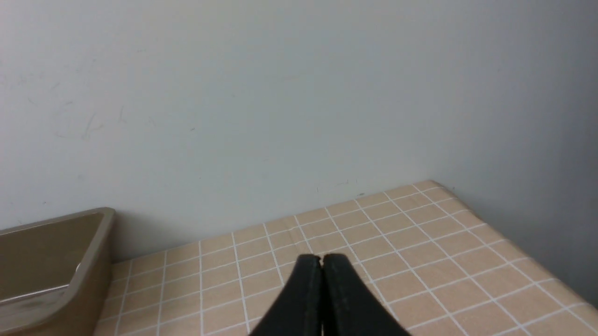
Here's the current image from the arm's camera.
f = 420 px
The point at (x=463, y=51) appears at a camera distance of 60 centimeters.
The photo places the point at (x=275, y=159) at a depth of 61 centimeters.
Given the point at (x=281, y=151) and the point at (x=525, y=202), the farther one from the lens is the point at (x=525, y=202).
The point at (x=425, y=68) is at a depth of 60 centimeters.
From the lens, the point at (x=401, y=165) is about 65 centimeters away.
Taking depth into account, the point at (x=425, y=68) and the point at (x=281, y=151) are 23 centimeters apart.
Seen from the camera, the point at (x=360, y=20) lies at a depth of 56 centimeters.
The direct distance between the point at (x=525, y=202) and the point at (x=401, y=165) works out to 25 centimeters.
